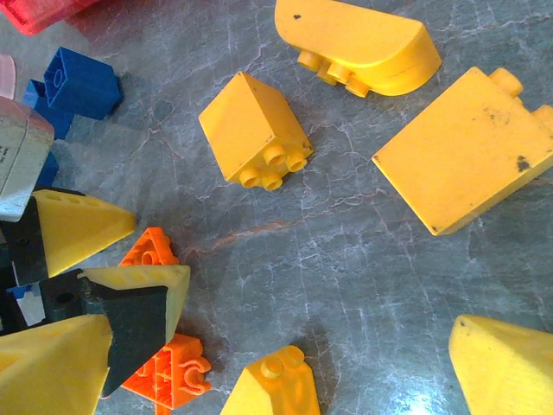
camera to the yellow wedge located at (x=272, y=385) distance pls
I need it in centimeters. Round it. 13
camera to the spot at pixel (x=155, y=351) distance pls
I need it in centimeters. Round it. 17
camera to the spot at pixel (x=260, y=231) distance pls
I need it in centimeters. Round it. 18
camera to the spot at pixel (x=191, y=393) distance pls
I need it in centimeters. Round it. 18
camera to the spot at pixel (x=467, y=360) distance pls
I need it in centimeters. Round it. 9
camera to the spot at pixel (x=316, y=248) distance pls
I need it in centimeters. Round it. 16
